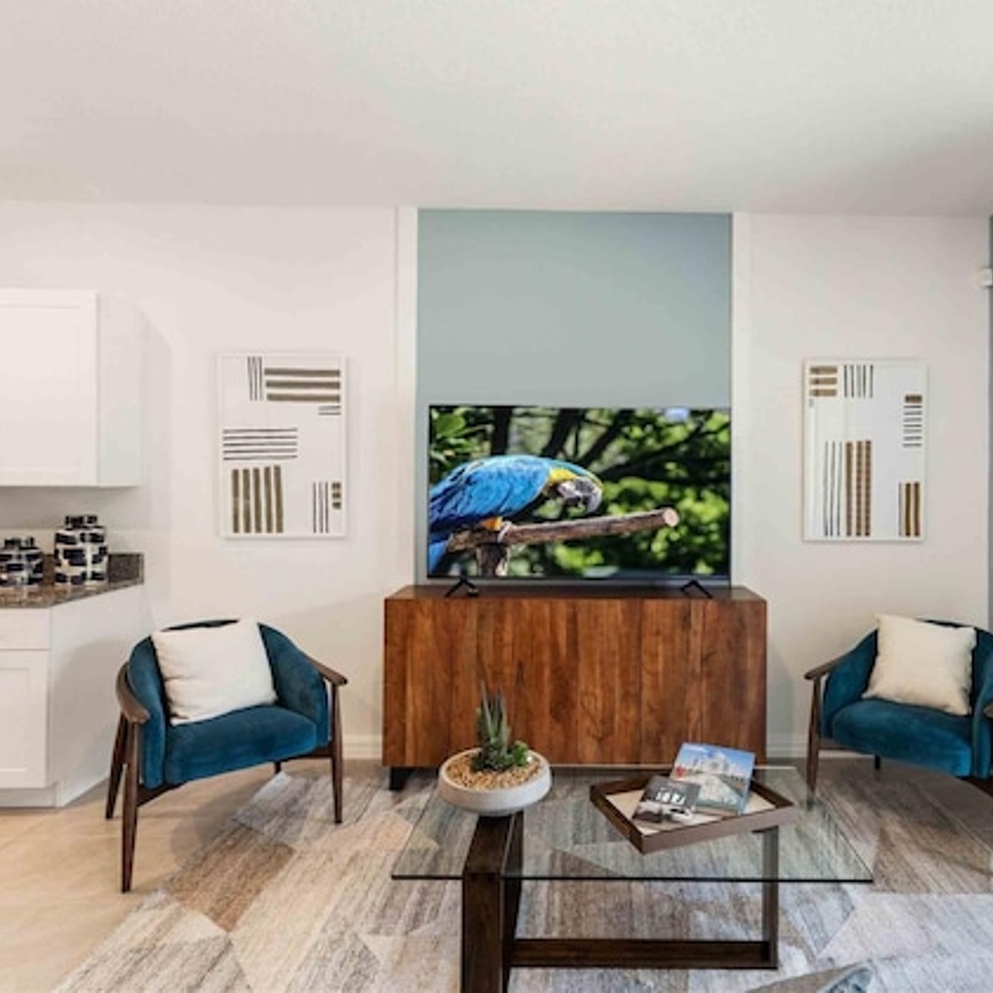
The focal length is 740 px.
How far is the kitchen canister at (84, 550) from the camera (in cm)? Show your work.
Opposite edges: (80, 514), (80, 585)
True size ~ 31.4 cm
Size in the image = 585 - 514 = 71 px
Distance from the camera = focal length * true size / size in the image = 740 * 31.4 / 71 = 327.3 cm
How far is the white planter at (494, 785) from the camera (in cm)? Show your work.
Opposite edges: (437, 781), (551, 785)
True size ~ 29.7 cm
Size in the image = sqrt((551 - 437)**2 + (785 - 781)**2) = 114 px
Distance from the camera = focal length * true size / size in the image = 740 * 29.7 / 114 = 192.8 cm
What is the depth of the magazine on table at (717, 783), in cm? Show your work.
Opposite edges: (669, 774), (753, 774)
True size ~ 23.7 cm
Size in the image = 753 - 669 = 84 px
Distance from the camera = focal length * true size / size in the image = 740 * 23.7 / 84 = 208.8 cm
